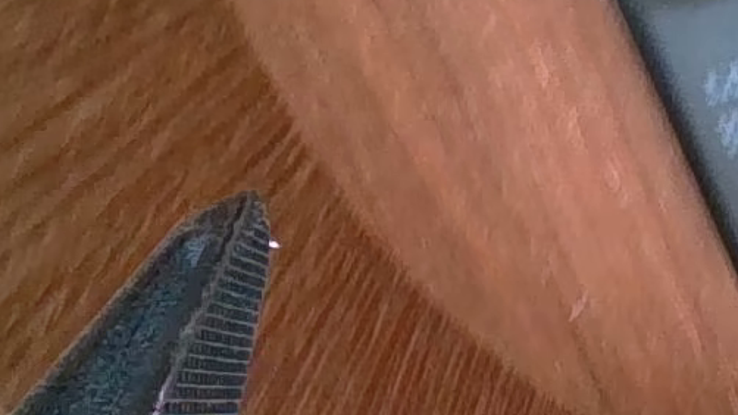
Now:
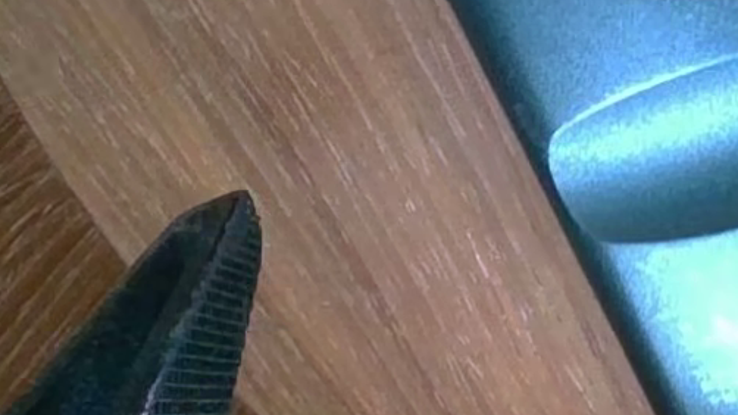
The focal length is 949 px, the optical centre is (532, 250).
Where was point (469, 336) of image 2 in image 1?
[532, 137]
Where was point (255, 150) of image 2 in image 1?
out of view
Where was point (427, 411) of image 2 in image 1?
[496, 211]
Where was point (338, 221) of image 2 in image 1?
[438, 36]
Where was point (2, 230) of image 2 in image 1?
[201, 22]
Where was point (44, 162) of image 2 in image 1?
out of view
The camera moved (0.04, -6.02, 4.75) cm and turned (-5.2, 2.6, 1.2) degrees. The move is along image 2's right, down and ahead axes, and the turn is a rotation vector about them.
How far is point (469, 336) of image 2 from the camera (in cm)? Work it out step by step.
Same point in image 1: (532, 137)
Lens distortion: small
Corrected for the turn = (532, 137) rotated by (5.2, -2.6, -1.2) degrees = (485, 49)
Shift in y = 49 - 336 = -287 px
Pixels from centre = 49 - 250 = -201 px
Depth = (focal length * move down - pixels from centre * move ahead) / shift = (949 * (-6.02) - (-201) * 4.75) / (-287) = (-5712.98 - (-954.75)) / (-287) = -4758.23 / (-287) = 16.6 cm
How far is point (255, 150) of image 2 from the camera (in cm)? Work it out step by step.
Same point in image 1: out of view, so can't triangulate
Estimated depth: about 14.8 cm
